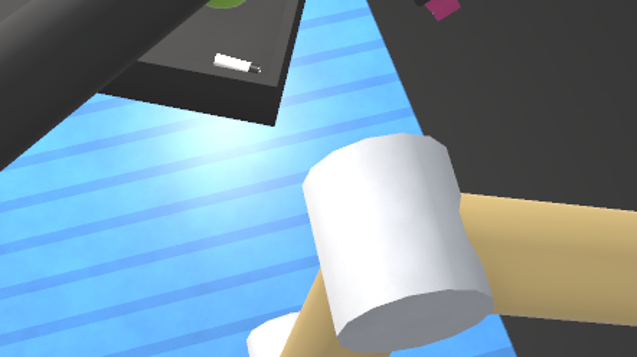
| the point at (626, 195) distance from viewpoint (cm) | 191.0 |
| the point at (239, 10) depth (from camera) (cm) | 113.0 |
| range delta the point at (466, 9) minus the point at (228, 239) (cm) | 111.7 |
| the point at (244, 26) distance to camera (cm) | 112.0 |
